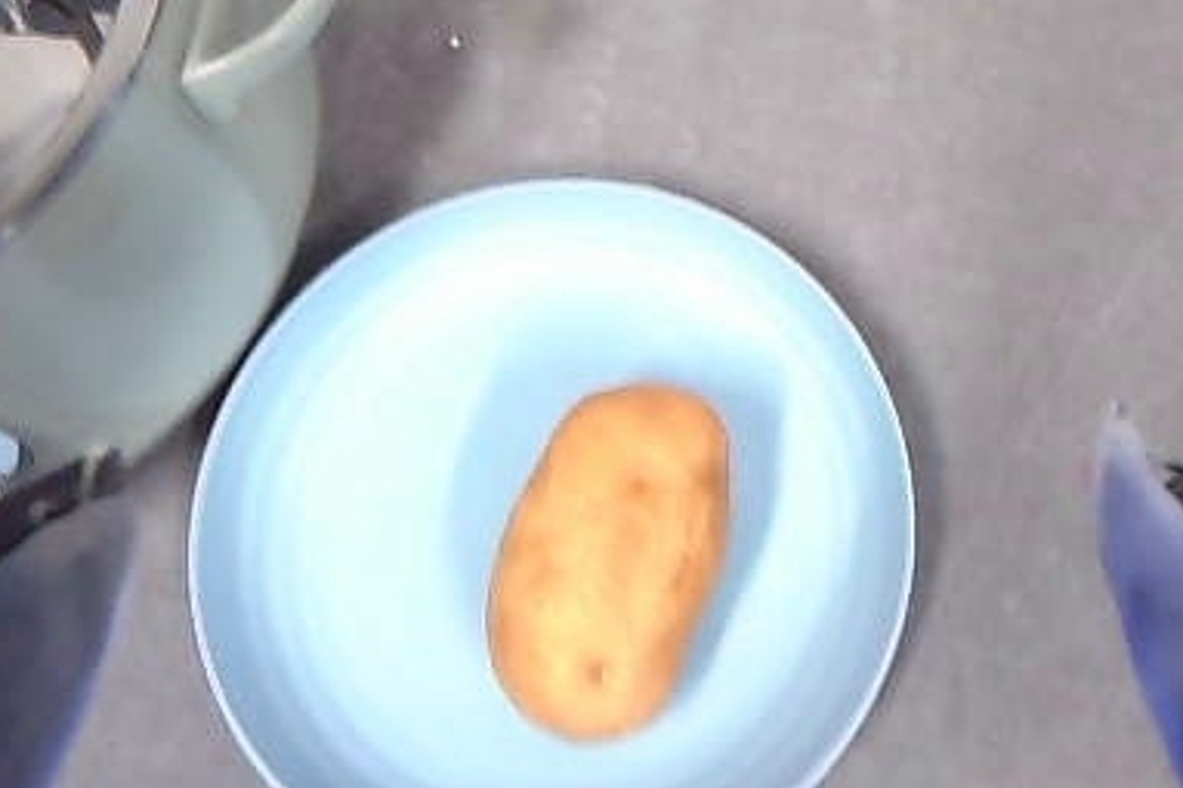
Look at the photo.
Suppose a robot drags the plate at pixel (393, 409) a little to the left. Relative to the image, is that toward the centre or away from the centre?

away from the centre

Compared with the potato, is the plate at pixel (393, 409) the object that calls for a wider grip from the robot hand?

yes

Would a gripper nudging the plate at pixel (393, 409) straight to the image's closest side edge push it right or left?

left

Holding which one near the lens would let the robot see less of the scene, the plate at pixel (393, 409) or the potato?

the plate

